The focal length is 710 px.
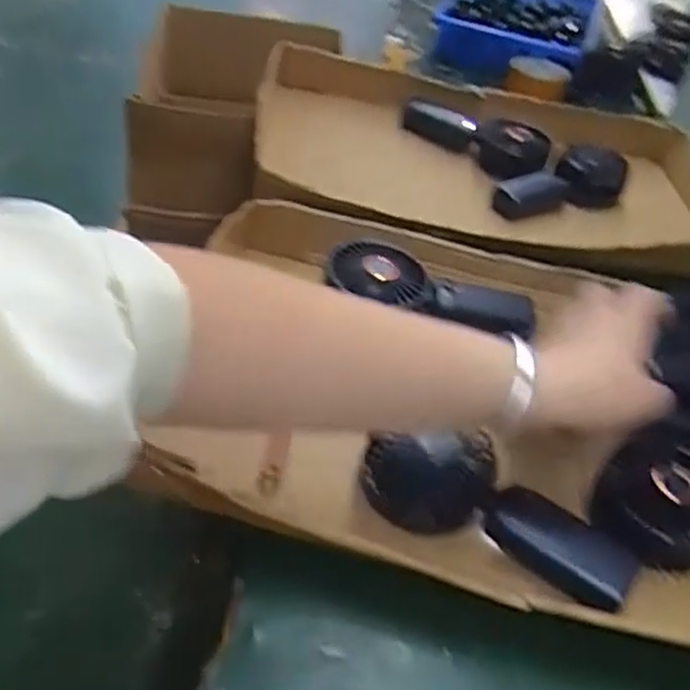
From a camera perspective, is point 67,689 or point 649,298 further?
point 67,689

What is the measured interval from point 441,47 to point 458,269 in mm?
585

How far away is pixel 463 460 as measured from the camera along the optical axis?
1.519 feet

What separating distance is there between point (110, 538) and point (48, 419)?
1.00 m

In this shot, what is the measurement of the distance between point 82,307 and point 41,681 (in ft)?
3.23

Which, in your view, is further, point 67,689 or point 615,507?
point 67,689

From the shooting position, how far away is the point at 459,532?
46.0cm

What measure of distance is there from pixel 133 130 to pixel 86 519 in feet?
2.13

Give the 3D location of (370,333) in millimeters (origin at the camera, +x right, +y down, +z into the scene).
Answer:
(14, -6, 392)

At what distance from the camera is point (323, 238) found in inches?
24.92

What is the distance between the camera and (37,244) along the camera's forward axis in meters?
0.28

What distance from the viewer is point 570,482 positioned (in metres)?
0.53

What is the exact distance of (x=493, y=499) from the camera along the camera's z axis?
1.510 ft

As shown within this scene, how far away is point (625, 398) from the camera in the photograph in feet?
1.37

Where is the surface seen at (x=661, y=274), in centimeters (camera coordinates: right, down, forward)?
(30.7, -6.8, 69.0)

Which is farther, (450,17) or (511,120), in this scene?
(450,17)

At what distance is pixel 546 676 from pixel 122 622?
2.962 feet

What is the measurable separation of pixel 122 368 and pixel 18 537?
1.01 m

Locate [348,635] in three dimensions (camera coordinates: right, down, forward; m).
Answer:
(0.002, 0.166, 0.405)

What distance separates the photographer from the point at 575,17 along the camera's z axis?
1173mm

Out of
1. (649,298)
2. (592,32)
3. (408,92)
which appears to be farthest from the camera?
(592,32)

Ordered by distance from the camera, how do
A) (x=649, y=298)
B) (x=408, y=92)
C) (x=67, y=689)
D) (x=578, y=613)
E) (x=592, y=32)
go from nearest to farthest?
(x=578, y=613)
(x=649, y=298)
(x=408, y=92)
(x=67, y=689)
(x=592, y=32)

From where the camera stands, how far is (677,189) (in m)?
0.81
